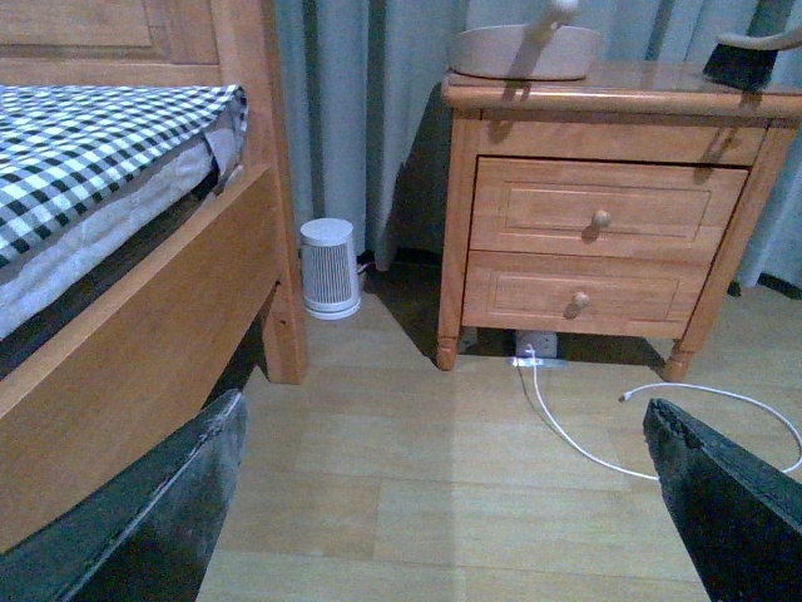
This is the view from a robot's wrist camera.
Along the gripper's pointing direction, the checked mattress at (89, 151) lies ahead of the fingertips by 30.0 centimeters.
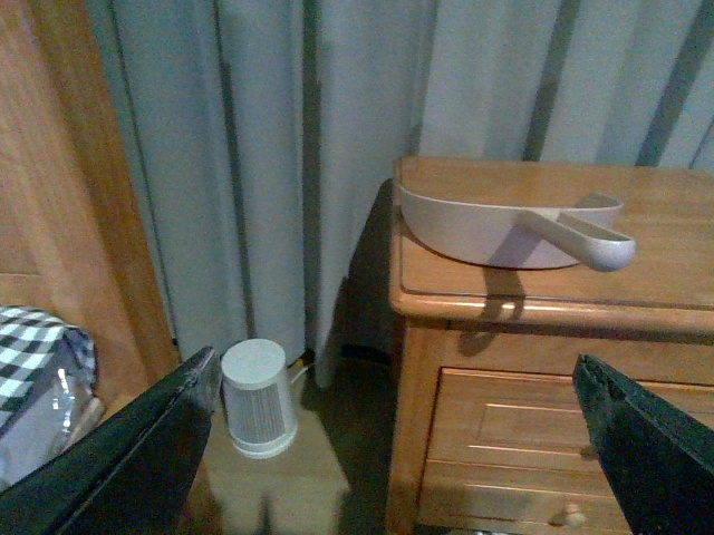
Along the gripper's pointing direction, the black-and-white checked cloth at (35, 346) lies ahead of the fingertips by 16.8 centimeters.
